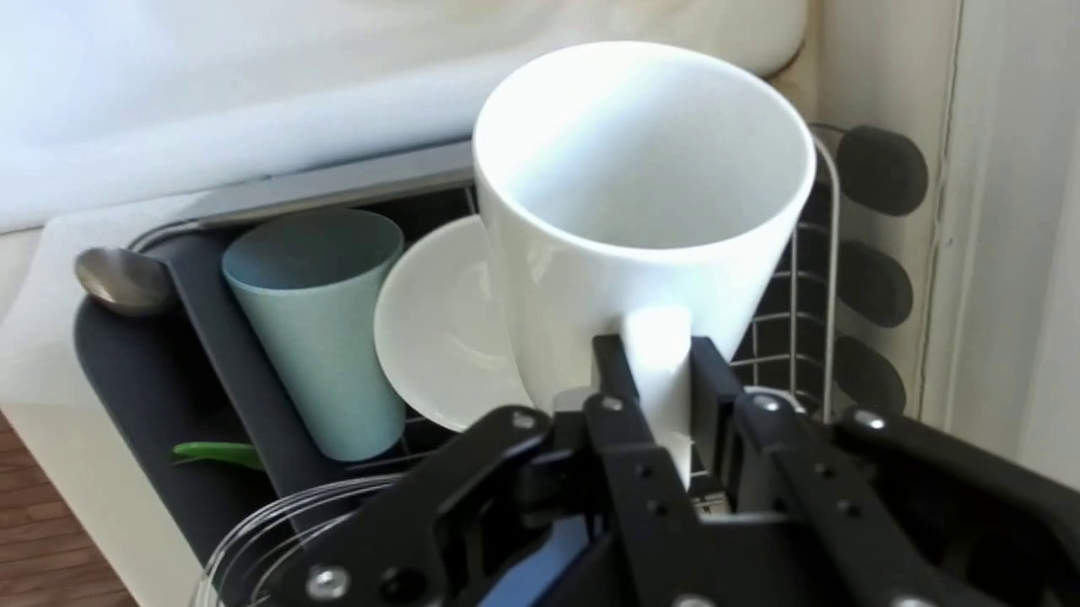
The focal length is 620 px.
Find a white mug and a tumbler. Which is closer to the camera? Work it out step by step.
White mug: pixel (574, 287), depth ≈ 15.8 cm
Tumbler: pixel (325, 337), depth ≈ 30.6 cm
Comparison: 15.8 < 30.6
Closer: white mug
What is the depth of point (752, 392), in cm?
13.3
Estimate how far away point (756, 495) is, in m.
0.11
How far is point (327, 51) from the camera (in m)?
0.52
